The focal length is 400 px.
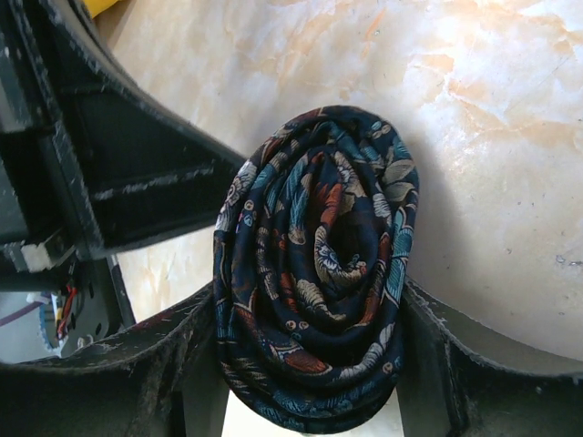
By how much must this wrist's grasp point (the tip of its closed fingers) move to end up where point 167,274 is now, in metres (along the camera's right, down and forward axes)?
(-0.090, 0.015, 0.116)

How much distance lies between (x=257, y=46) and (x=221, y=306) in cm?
16.7

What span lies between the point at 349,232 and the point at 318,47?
0.111m

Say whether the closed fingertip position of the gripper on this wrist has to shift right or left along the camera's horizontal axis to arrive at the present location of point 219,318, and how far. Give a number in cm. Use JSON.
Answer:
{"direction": "left", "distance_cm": 2.9}

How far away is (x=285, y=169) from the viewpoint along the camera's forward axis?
131mm

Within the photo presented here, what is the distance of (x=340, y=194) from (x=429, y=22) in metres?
0.084

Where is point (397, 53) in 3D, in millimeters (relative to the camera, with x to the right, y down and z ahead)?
(44, -68, 159)

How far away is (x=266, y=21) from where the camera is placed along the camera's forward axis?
22.3 cm

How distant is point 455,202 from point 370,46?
0.081 metres

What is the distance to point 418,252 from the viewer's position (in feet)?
0.465

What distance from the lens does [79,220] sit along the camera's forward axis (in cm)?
15.2

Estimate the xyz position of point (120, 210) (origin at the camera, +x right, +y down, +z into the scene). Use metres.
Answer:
(-0.068, -0.003, 0.163)

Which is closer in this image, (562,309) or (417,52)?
(562,309)

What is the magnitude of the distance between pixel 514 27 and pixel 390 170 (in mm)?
65

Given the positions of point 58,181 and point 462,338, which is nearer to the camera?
point 462,338

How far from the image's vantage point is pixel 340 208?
124 millimetres

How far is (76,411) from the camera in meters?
0.052

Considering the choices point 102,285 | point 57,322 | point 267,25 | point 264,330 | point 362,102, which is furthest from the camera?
point 57,322

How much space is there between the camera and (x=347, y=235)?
0.124 metres

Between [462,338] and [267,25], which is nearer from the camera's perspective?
[462,338]

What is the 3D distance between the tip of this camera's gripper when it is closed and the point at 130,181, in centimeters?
8.2

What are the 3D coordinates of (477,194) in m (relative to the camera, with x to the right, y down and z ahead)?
(0.063, -0.008, 0.129)

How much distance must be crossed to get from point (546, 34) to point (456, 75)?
1.18 inches

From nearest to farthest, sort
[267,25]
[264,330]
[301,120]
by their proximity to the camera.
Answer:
[264,330]
[301,120]
[267,25]

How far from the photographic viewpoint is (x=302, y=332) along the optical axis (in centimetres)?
10.4

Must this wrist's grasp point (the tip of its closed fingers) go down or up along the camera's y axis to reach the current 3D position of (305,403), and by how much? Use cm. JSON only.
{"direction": "down", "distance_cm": 2.5}

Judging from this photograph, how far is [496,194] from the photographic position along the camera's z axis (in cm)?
12.5
